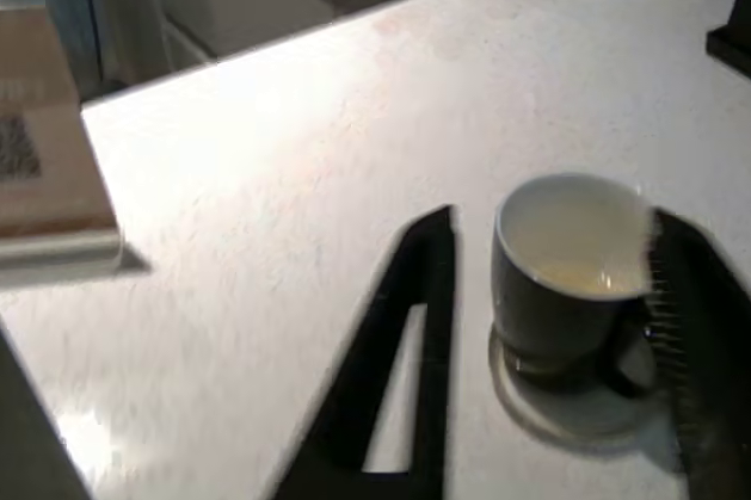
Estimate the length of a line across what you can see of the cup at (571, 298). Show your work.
True span ≈ 11.2 cm
Edges: (571, 384), (573, 173)
Span in the image = sqrt((573 - 571)^2 + (384 - 173)^2) = 211 px
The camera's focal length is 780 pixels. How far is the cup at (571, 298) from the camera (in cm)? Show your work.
Distance from the camera = focal length * true span / span in the image = 780 * 11.2 / 211 = 41.4 cm
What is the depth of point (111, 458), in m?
0.388
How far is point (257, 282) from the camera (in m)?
0.475
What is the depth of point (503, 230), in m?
0.387
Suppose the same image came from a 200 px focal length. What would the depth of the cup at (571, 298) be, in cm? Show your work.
Distance from the camera = focal length * true span / span in the image = 200 * 11.2 / 211 = 10.6 cm
